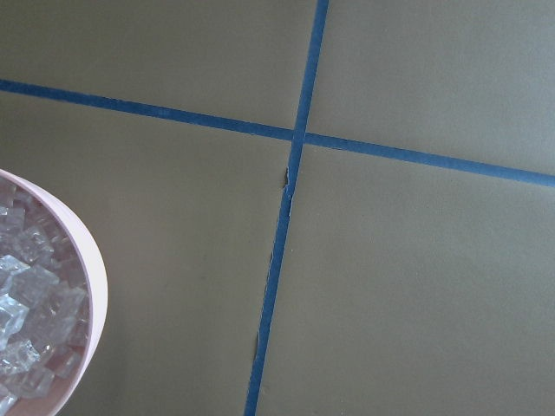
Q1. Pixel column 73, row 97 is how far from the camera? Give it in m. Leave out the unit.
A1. 0.354

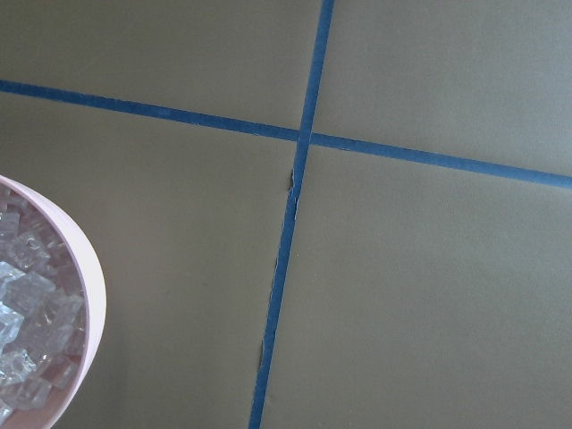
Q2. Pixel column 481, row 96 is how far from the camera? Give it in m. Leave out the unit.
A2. 0.354

